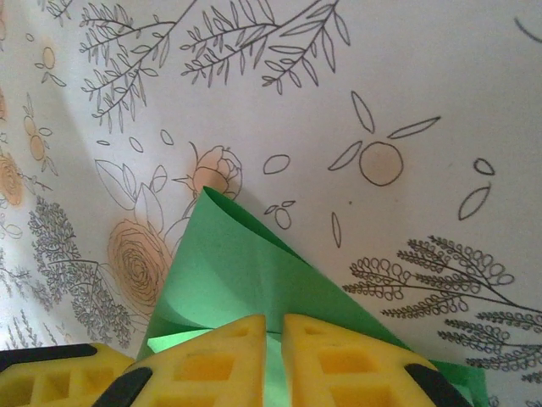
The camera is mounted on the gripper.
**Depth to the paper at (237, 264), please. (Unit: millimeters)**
93 mm

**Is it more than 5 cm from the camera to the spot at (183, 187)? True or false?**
True

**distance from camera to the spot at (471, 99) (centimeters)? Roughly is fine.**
6 cm

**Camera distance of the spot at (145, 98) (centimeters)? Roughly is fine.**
10 cm

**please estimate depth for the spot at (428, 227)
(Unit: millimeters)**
67 mm

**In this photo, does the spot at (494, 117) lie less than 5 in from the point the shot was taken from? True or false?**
True

